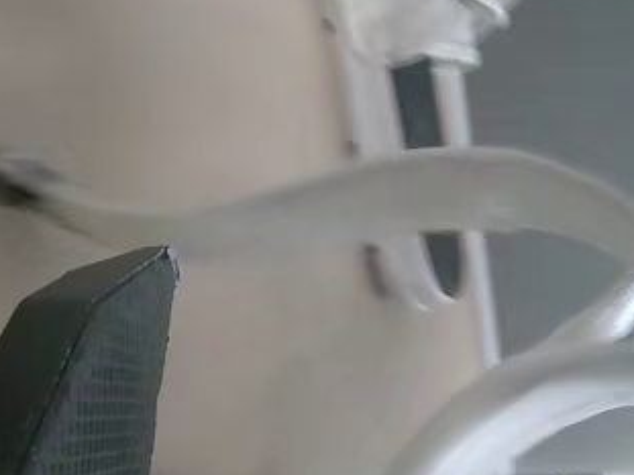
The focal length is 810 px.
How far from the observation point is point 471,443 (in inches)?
3.51

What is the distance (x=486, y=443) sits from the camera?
0.089 m

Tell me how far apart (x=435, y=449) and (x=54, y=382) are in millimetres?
44

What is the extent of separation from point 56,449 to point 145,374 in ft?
0.085

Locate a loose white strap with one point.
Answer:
[394, 202]

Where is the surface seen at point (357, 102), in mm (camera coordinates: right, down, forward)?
(17, -55, 329)

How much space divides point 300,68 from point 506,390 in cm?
23.1

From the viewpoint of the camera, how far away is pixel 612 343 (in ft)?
0.303

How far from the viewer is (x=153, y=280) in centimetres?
9.6

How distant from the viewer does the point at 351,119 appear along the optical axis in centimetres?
33.4

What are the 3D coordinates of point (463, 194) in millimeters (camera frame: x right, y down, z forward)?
(20, -6, 107)

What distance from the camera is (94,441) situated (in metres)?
0.073

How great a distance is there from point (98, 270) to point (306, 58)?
23.9 cm

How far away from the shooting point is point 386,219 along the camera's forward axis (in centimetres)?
11.4

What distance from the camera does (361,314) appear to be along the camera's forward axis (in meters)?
0.337
